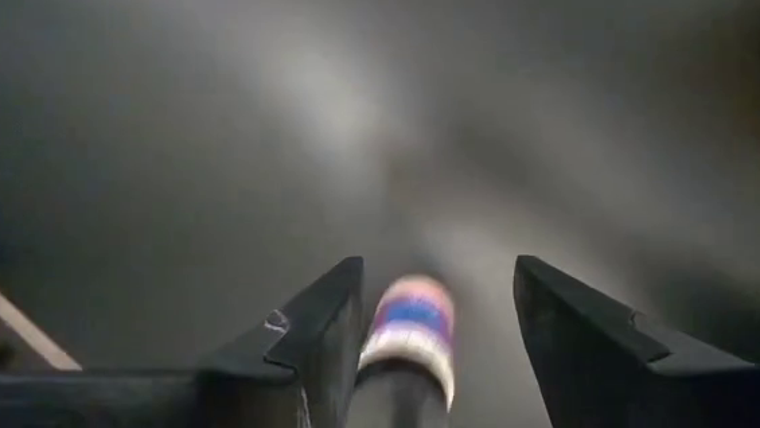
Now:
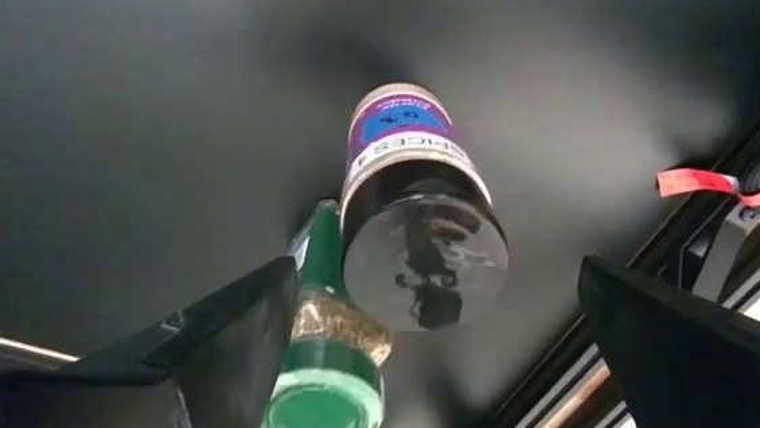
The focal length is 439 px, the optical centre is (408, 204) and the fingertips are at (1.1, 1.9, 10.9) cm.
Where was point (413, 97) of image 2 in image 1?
[429, 300]
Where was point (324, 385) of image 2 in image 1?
out of view
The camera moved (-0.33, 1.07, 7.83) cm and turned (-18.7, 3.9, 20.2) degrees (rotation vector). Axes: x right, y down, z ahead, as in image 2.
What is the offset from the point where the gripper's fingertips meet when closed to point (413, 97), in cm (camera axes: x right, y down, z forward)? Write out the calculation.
Match in image 1: (429, 300)
Lens distortion: small
Corrected for the turn = (429, 300) rotated by (18.7, -3.9, -20.2) degrees = (406, 150)
Shift in y = 150 - 97 = 53 px
Pixels from centre = 150 - 204 = -54 px
Depth = (focal length · move down - pixels from centre · move ahead) / shift = (439 · 1.07 - (-54) · 7.83) / 53 = (469.73 - (-422.82)) / 53 = 892.55 / 53 = 16.8 cm
Right of the camera = (x - centre x) · depth / focal length = (413 - 408) · 16.8 / 439 = 0.2 cm
Down from the camera = (y - centre y) · depth / focal length = (97 - 204) · 16.8 / 439 = -4.1 cm
Offset = (right, down, depth) - fingertips = (0.2, -4.1, 16.8) - (1.1, 1.9, 10.9) = (-0.9, -6.0, 5.9) cm
Would the fingertips close on that exact spot? no
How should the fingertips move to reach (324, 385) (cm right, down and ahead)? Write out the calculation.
Match in image 1: out of view, so can't triangulate
Depth ≈ 13.8 cm
Right of the camera = (x - centre x) · depth / focal length = (324 - 408) · 13.8 / 439 = -2.6 cm
Down from the camera = (y - centre y) · depth / focal length = (385 - 204) · 13.8 / 439 = 5.7 cm
Offset = (right, down, depth) - fingertips = (-2.6, 5.7, 13.8) - (1.1, 1.9, 10.9) = (-3.7, 3.8, 2.9) cm
Would the fingertips close on that exact spot? no
